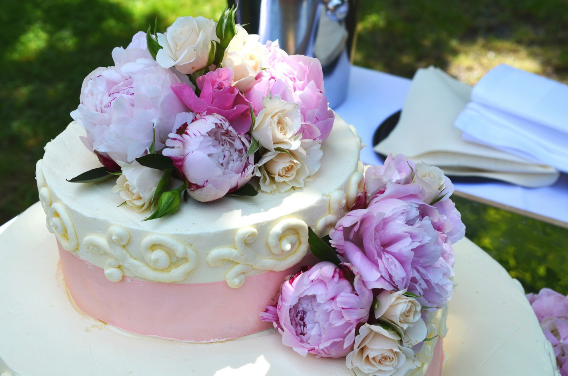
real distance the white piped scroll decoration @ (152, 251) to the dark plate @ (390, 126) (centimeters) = 60.0
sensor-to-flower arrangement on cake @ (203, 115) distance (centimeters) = 65.7
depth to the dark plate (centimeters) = 119.1
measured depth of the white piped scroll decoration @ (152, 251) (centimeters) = 66.1
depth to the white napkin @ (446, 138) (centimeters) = 111.4
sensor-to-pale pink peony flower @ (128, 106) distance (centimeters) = 65.0
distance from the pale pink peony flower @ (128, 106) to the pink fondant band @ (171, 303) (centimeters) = 16.2
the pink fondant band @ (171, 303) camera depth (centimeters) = 69.3
